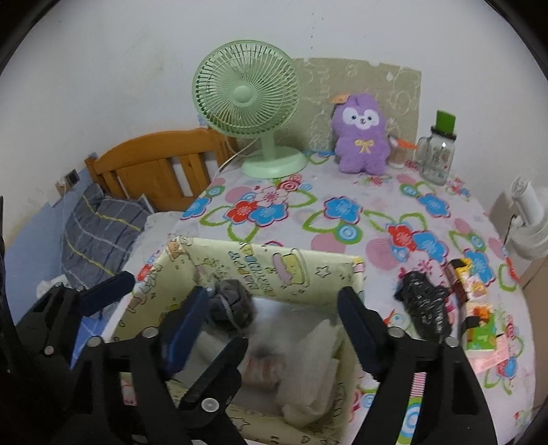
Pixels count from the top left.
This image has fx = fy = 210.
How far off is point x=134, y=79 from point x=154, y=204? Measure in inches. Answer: 22.9
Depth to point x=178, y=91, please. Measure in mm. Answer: 529
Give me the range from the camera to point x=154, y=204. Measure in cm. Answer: 88.4
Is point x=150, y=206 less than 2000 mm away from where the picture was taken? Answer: Yes.
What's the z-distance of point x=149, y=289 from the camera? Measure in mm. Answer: 177
